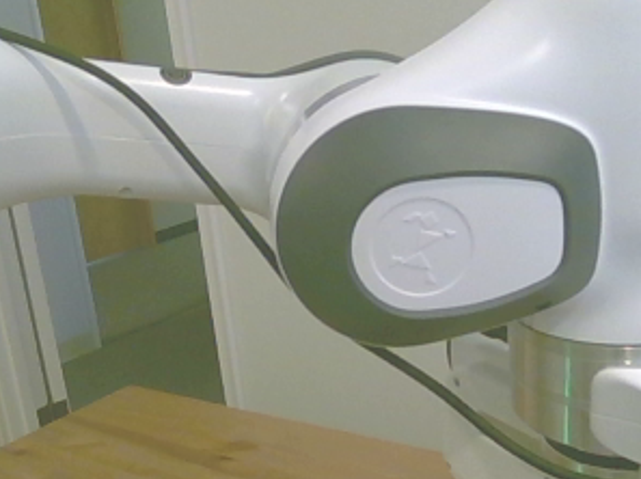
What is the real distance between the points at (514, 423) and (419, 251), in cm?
15.6
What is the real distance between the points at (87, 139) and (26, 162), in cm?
2.9
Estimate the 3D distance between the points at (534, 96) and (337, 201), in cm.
7.3
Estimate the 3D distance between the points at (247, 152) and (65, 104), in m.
0.083
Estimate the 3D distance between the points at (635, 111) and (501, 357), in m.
0.160
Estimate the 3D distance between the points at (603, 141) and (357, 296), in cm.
9.5
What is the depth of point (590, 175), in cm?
27.2
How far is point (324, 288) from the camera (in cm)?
28.6
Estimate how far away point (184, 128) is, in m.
0.381
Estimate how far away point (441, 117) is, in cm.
27.0
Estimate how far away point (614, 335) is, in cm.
30.2
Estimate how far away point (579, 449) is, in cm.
34.0
